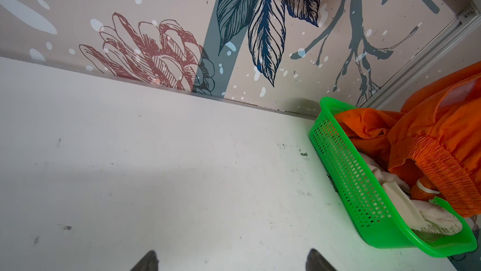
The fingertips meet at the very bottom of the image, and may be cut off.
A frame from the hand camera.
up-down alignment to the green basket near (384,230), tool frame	down by 18.4cm
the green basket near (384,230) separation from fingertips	37.9cm
